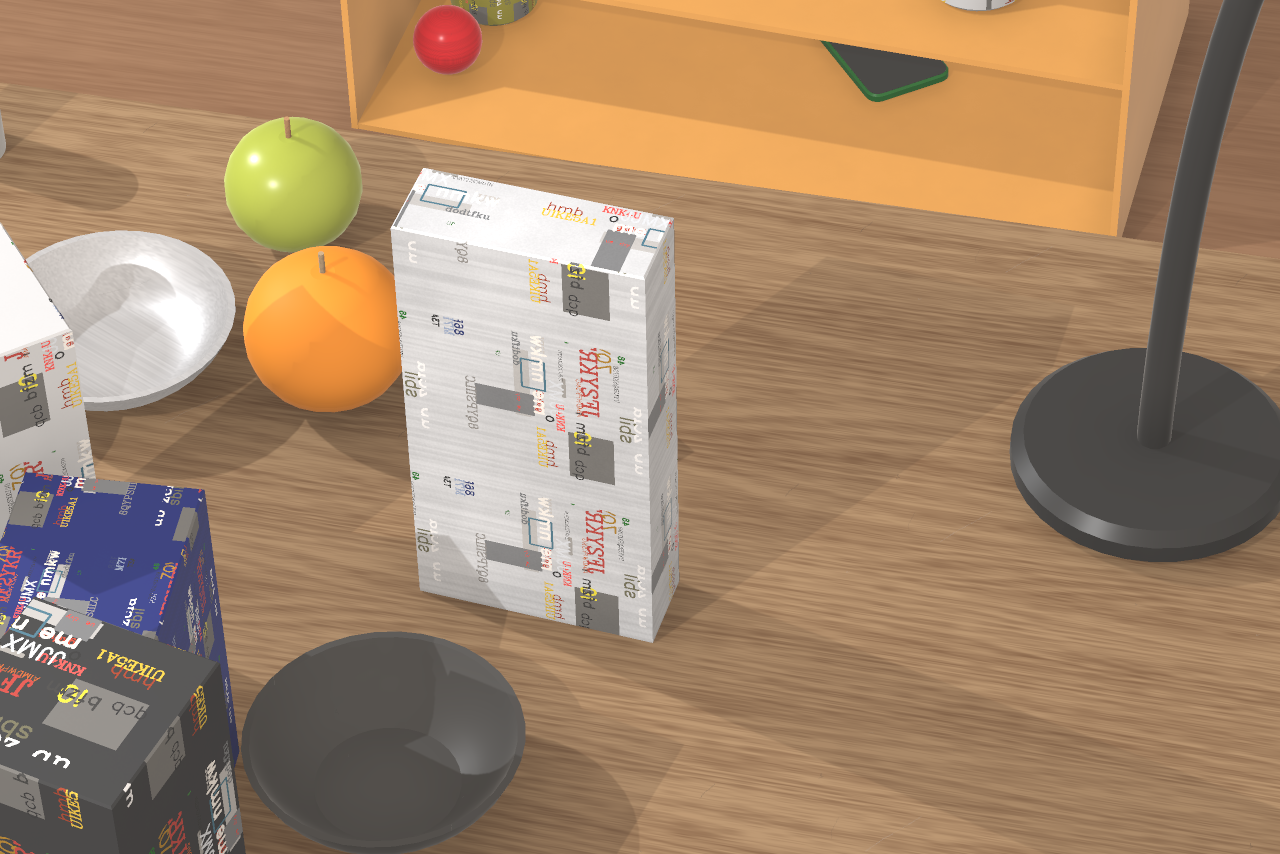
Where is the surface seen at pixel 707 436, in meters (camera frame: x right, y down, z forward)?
(0.028, 0.004, 1.671)

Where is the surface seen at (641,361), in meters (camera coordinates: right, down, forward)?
(0.001, -0.024, 1.481)

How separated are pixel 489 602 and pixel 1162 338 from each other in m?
0.287

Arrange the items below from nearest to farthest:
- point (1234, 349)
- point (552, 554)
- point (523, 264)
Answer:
point (523, 264)
point (552, 554)
point (1234, 349)

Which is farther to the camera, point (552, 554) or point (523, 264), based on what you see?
point (552, 554)

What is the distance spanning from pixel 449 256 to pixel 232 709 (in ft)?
0.653

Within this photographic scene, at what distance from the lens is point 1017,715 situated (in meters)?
1.559

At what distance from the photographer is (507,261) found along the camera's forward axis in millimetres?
1466

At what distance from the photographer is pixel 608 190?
178.2 cm

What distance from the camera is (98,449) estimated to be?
1.672m

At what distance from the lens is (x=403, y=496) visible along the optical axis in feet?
5.410

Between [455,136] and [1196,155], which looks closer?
[1196,155]

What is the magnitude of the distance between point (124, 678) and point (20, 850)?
66 mm

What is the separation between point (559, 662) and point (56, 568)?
241 millimetres

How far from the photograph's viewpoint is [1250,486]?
1.620m

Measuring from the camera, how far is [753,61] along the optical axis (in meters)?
3.212

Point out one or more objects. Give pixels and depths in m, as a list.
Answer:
- bowl (136, 312): 1.725 m

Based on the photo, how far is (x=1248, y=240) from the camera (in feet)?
10.036
